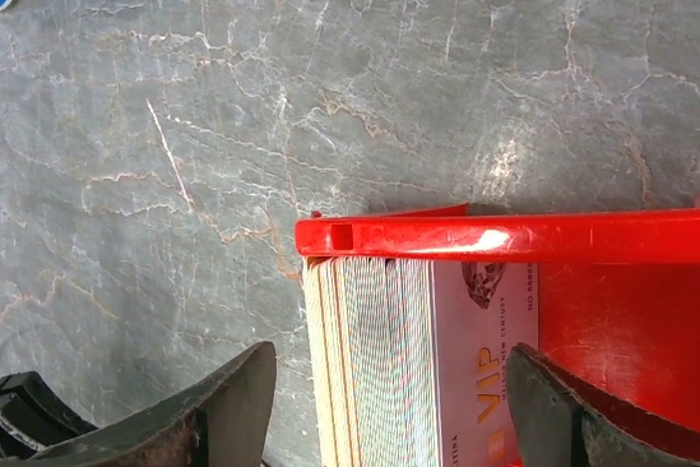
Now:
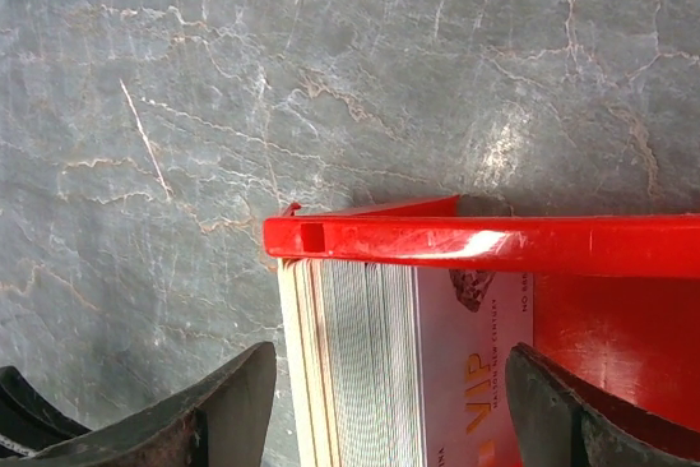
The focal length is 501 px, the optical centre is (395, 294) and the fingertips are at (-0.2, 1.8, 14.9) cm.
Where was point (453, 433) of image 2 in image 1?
[465, 422]
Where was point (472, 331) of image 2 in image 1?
[482, 326]
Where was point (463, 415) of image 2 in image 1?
[475, 405]
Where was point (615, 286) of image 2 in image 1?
[613, 285]
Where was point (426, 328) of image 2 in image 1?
[441, 323]
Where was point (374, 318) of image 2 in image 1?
[392, 314]
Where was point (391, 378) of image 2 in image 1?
[408, 370]
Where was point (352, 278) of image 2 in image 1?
[373, 276]
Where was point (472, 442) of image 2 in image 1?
[483, 431]
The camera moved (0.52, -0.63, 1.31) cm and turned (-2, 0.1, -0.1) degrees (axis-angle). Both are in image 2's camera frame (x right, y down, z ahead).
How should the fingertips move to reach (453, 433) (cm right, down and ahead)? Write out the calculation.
In image 1: (465, 422)
Lens distortion: small
Corrected for the turn = (465, 422) rotated by (2, -0.1, 0.1) degrees = (463, 404)
Disparity in y = 404 - 433 = -29 px
Pixels from centre = 404 - 294 = 110 px
Depth = (focal length * move down - pixels from centre * move ahead) / disparity = (501 * (-0.63) - 110 * 1.31) / (-29) = (-315.63 - 144.1) / (-29) = -459.73 / (-29) = 15.9 cm
Right of the camera = (x - centre x) * depth / focal length = (453 - 395) * 15.9 / 501 = 1.8 cm
Down from the camera = (y - centre y) * depth / focal length = (433 - 294) * 15.9 / 501 = 4.4 cm
Offset = (right, down, depth) - fingertips = (1.8, 4.4, 15.9) - (-0.2, 1.8, 14.9) = (2.0, 2.6, 1.0) cm
If I closed now, would that point be between the fingertips? no
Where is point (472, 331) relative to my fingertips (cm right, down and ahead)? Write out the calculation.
In image 1: (482, 326)
Lens distortion: small
Corrected for the turn = (482, 326) rotated by (2, -0.1, 0.1) degrees = (481, 309)
Disparity in y = 309 - 331 = -22 px
Pixels from centre = 309 - 294 = 15 px
Depth = (focal length * move down - pixels from centre * move ahead) / disparity = (501 * (-0.63) - 15 * 1.31) / (-22) = (-315.63 - 19.65) / (-22) = -335.28 / (-22) = 15.2 cm
Right of the camera = (x - centre x) * depth / focal length = (472 - 395) * 15.2 / 501 = 2.3 cm
Down from the camera = (y - centre y) * depth / focal length = (331 - 294) * 15.2 / 501 = 1.1 cm
Offset = (right, down, depth) - fingertips = (2.3, 1.1, 15.2) - (-0.2, 1.8, 14.9) = (2.5, -0.7, 0.3) cm
If I closed now, would that point be between the fingertips? maybe
